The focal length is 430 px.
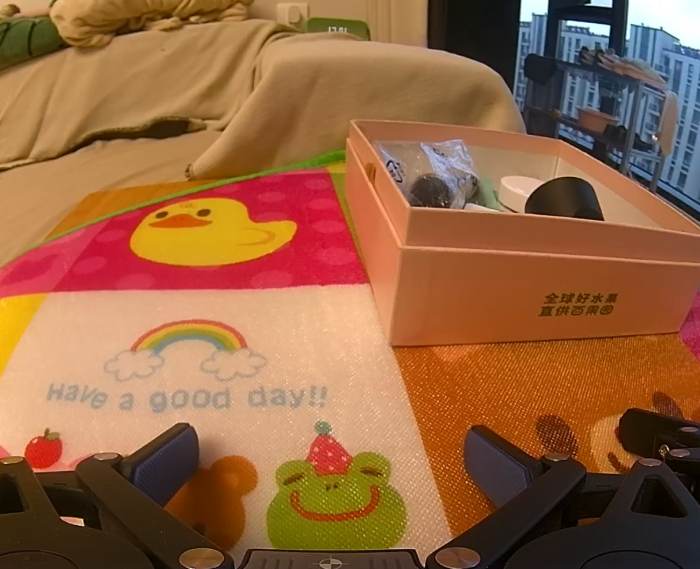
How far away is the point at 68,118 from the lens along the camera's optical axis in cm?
83.8

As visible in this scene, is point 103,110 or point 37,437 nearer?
point 37,437

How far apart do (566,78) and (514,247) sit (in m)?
2.794

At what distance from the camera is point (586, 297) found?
7.72 inches

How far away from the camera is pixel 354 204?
11.84 inches

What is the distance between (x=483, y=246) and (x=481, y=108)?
326mm

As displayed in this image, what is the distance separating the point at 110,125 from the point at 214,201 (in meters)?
0.754

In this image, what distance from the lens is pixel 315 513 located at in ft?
0.420

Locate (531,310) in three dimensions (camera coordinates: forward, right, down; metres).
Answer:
(0.197, 0.088, 0.011)

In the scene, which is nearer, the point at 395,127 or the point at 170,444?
the point at 170,444

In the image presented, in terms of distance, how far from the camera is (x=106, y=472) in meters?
0.074

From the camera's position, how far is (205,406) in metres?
0.164

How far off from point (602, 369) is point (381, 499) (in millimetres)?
136

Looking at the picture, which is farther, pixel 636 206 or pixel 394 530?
pixel 636 206

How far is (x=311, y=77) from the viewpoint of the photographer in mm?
397

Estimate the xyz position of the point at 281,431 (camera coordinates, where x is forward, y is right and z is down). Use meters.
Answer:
(0.157, -0.026, 0.056)

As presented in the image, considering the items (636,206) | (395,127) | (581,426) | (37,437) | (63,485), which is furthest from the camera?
(395,127)

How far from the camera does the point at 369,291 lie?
244mm

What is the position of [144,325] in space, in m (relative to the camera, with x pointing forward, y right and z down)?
(0.204, -0.105, 0.019)

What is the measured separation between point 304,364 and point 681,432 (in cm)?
15.4

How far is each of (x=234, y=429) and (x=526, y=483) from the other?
11.0cm

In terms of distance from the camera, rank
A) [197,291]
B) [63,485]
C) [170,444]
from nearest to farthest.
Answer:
[63,485]
[170,444]
[197,291]

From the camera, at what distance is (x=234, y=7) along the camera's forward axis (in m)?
0.852
